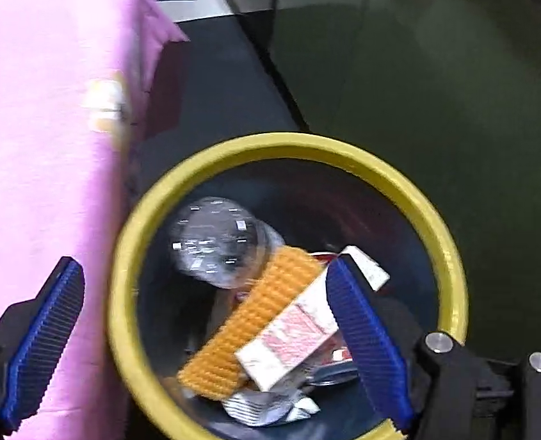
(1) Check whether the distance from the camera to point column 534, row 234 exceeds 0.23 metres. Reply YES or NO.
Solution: YES
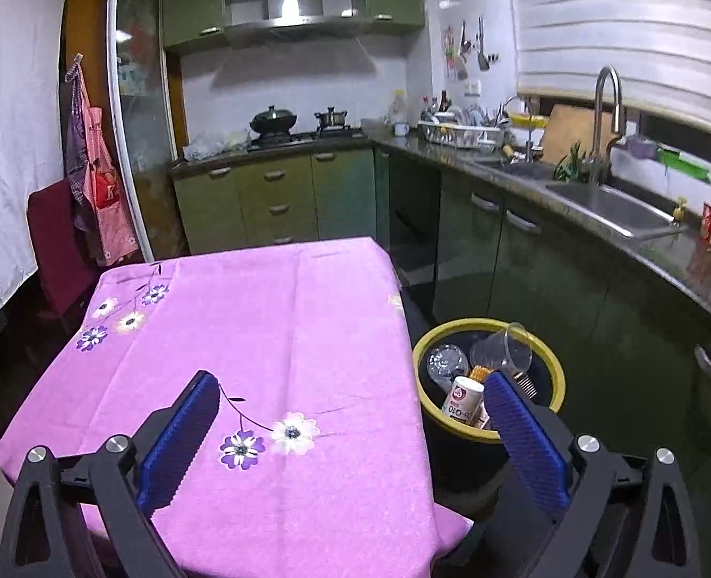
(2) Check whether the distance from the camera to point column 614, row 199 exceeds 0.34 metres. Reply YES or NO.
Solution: YES
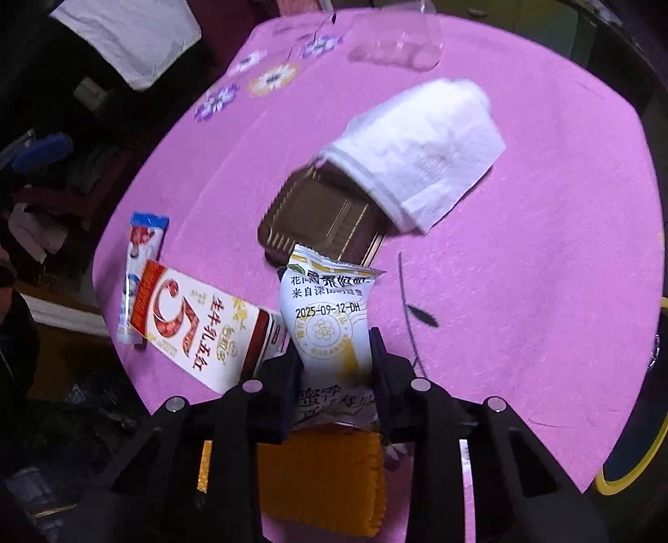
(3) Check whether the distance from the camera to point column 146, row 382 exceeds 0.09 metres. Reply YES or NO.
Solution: YES
